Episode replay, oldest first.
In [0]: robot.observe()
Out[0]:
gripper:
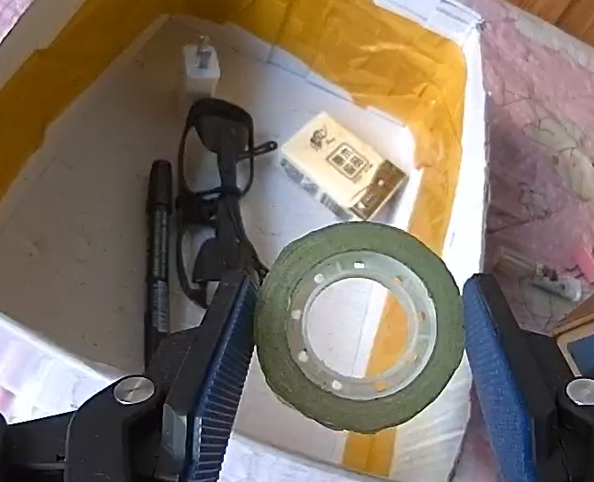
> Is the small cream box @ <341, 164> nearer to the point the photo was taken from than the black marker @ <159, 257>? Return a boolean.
false
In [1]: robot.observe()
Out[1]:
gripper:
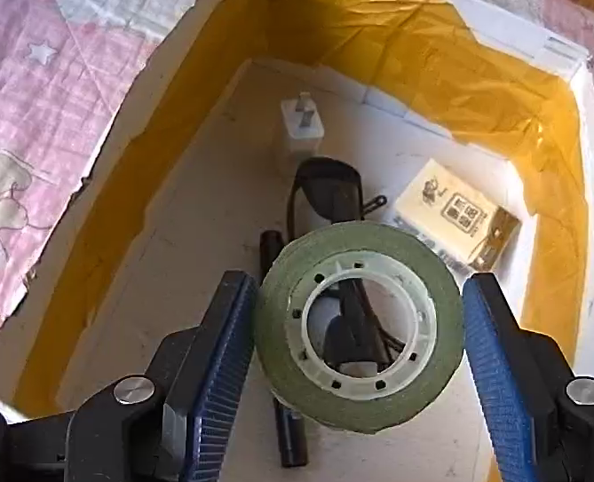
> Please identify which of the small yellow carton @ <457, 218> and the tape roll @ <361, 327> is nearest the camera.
the tape roll
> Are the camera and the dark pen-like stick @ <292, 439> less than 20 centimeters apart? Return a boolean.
false
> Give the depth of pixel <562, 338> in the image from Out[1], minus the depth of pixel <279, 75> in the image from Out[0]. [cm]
-15.8 centimeters
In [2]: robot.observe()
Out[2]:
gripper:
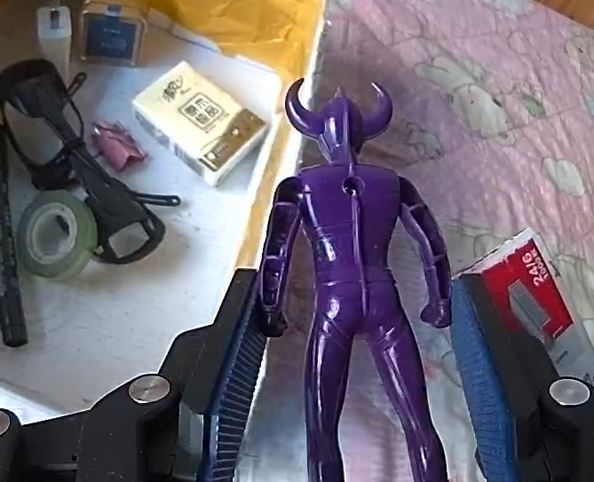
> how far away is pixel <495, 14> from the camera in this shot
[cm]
roughly 55.9 centimeters
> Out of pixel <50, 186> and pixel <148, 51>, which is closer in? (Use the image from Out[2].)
pixel <50, 186>
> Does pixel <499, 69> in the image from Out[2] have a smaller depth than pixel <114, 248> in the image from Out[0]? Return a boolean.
false
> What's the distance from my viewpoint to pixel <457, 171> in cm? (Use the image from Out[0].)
roughly 27.3 centimeters
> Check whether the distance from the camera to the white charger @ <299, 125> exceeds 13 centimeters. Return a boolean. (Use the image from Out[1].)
true
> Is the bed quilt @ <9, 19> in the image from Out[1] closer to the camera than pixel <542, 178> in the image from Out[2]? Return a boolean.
true
